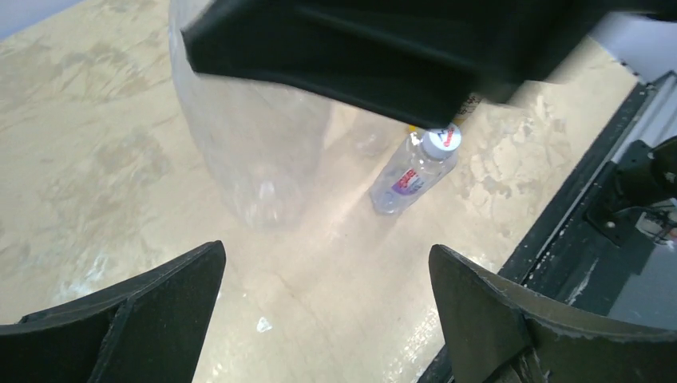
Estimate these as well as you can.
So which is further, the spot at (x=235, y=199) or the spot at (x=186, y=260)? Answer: The spot at (x=235, y=199) is farther.
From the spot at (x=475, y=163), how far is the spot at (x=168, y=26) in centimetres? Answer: Best guess: 50.5 cm.
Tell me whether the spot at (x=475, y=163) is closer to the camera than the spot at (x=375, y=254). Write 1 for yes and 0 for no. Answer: 0
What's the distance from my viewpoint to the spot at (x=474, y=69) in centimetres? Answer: Estimated at 8.6 cm.
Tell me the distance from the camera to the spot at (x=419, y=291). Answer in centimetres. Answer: Approximately 44.8 cm.
